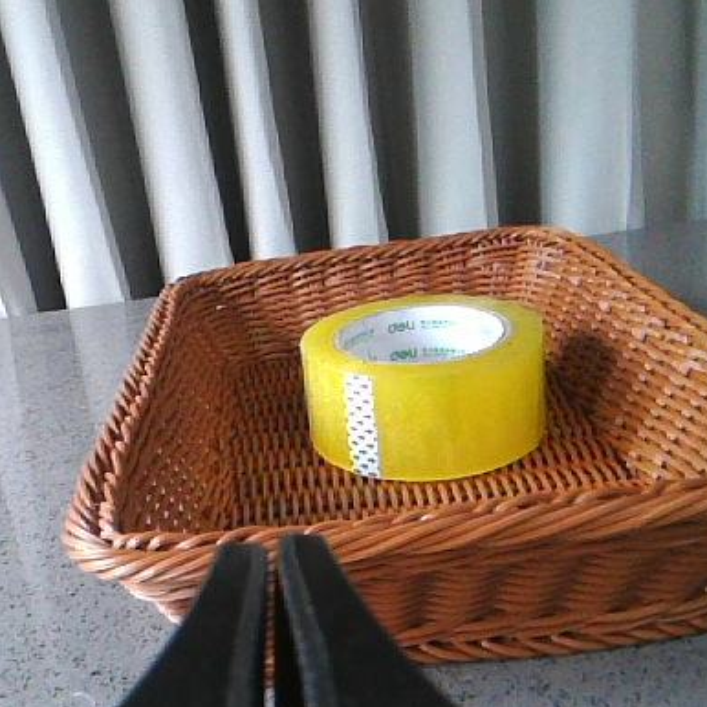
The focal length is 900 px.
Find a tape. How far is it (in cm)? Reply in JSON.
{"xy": [425, 385], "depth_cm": 37.2}
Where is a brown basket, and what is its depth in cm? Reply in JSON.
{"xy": [689, 453], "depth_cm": 34.2}
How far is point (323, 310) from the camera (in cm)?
55.2
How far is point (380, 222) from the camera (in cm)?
76.5
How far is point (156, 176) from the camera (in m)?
0.757
